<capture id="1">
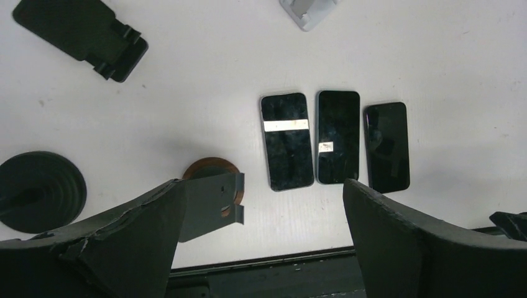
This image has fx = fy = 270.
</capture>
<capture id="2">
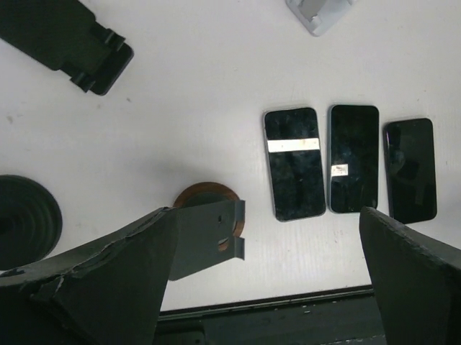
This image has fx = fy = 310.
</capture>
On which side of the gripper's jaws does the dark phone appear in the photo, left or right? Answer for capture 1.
right

